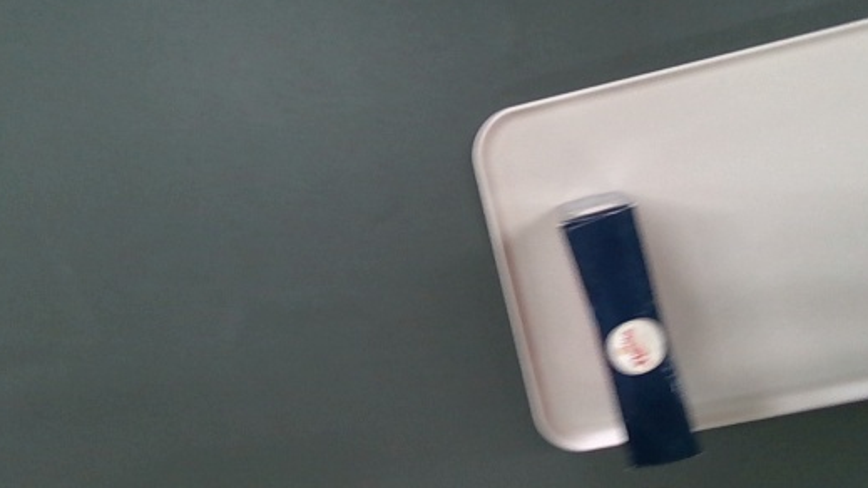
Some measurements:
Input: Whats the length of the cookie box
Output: roughly 178 millimetres
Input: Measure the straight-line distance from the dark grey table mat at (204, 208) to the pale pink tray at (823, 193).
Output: roughly 429 millimetres
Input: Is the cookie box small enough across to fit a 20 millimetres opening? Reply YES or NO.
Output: NO
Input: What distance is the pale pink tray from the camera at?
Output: roughly 436 millimetres
